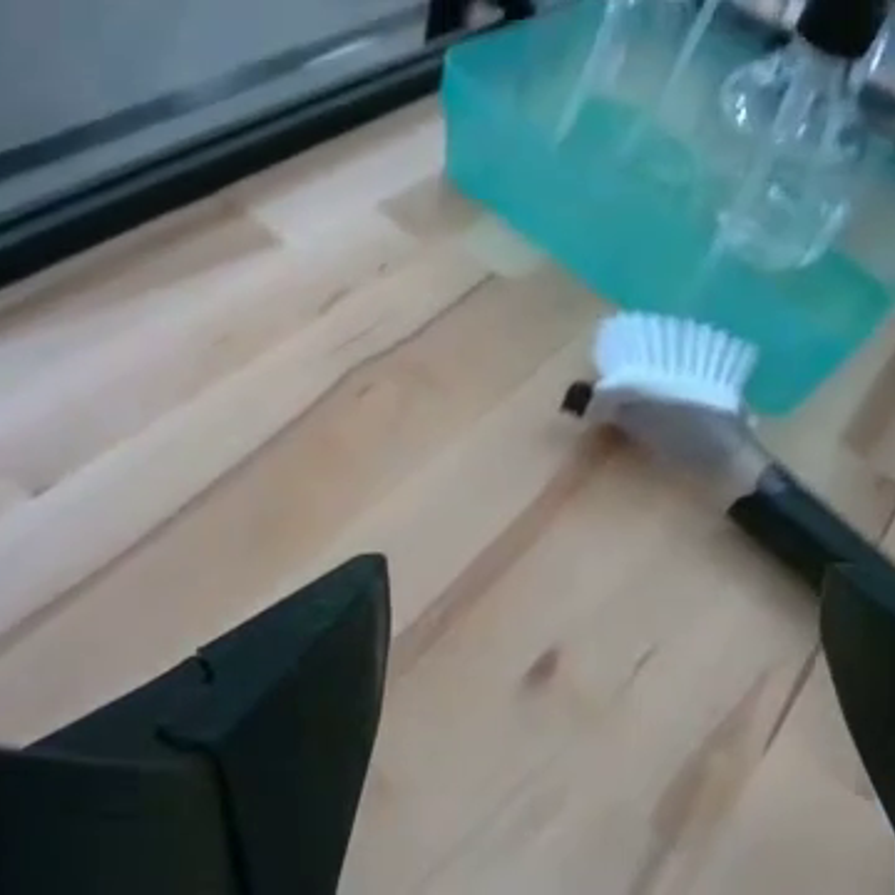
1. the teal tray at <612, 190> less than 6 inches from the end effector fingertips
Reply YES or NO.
NO
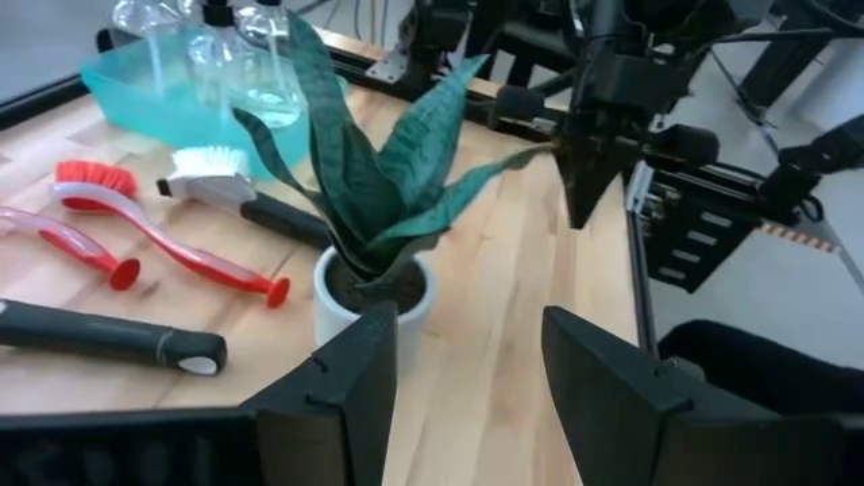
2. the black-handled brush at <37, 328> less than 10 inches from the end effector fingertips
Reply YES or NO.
NO
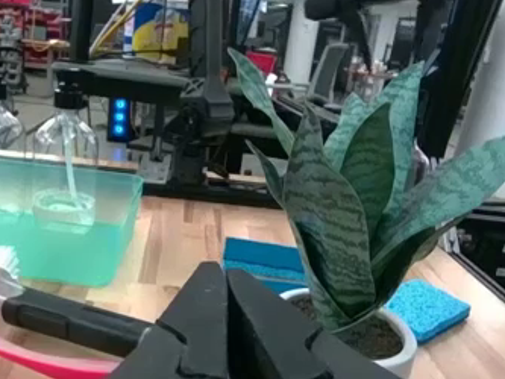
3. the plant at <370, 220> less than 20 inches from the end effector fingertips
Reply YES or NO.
YES
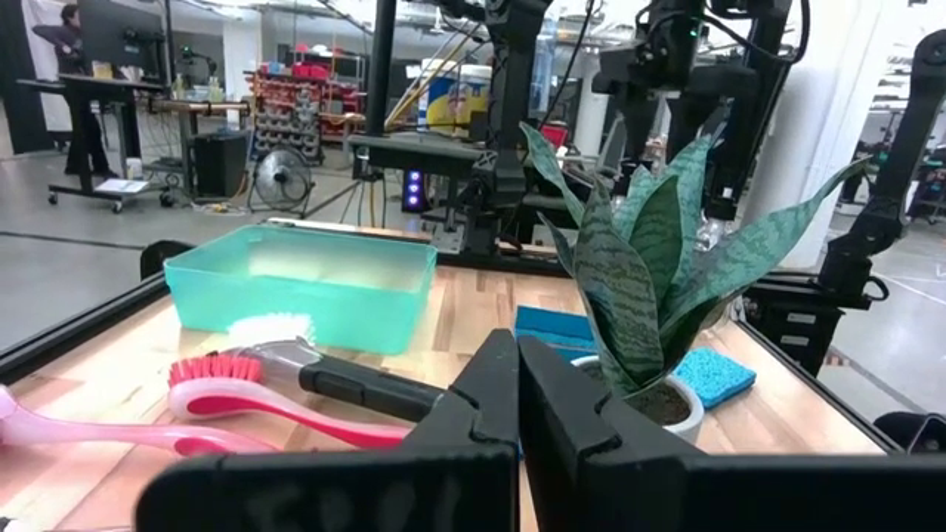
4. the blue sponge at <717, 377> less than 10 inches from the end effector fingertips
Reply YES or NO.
NO
